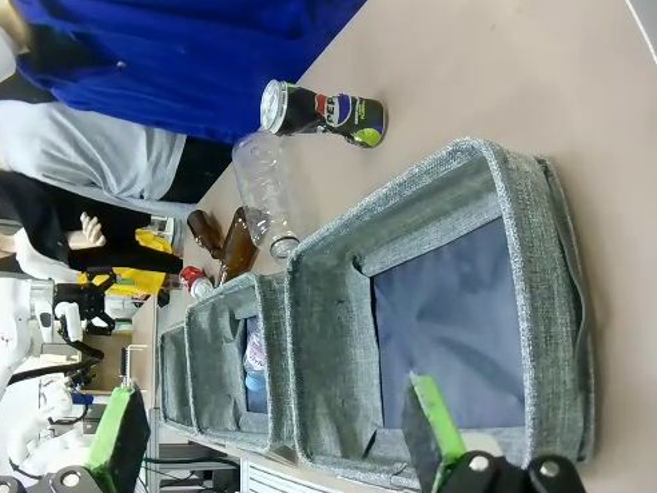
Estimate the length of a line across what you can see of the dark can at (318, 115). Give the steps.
True size ≈ 13.9 cm
Edge pixels: (260, 104), (385, 129)
Size in pixels = √((385 − 260)² + (129 − 104)²) = 127 px
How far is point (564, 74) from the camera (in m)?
0.295
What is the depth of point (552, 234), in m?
0.262
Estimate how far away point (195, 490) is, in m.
2.437
